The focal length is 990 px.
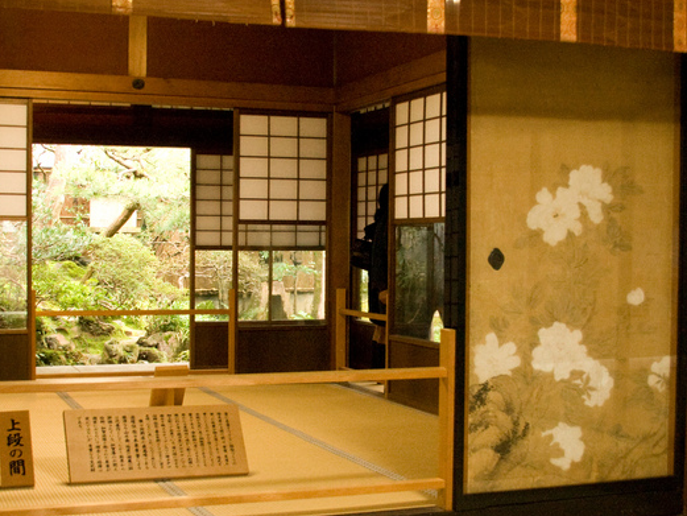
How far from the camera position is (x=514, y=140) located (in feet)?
11.9

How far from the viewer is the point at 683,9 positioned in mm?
3640

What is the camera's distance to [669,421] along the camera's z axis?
12.9 feet

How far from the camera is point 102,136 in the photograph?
7.74m

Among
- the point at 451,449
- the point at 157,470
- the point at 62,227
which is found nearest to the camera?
the point at 451,449

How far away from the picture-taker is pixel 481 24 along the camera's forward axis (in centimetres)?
332

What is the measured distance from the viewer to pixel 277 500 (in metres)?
3.39

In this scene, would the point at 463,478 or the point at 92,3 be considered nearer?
the point at 92,3

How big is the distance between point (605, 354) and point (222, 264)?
21.4ft

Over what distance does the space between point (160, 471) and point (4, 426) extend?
2.16 ft

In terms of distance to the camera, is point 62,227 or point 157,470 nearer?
point 157,470

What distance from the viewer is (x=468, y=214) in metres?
3.55

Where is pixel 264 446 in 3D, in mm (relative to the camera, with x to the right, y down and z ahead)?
(-391, 934, 4848)

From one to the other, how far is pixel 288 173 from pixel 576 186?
13.6ft

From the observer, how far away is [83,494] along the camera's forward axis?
3.88 meters

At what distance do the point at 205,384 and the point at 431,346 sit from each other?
10.9 ft

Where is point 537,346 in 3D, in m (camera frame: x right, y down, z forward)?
(0.73, 0.33, 3.69)

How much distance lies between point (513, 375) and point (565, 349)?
0.81 ft

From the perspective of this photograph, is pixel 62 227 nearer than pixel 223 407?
No

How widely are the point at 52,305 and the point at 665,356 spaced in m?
7.92

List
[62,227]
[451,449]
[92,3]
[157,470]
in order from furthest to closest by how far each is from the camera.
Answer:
[62,227]
[157,470]
[451,449]
[92,3]

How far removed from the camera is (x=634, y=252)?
12.6 ft

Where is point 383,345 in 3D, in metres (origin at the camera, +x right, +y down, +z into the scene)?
(0.28, 0.62, 6.97)
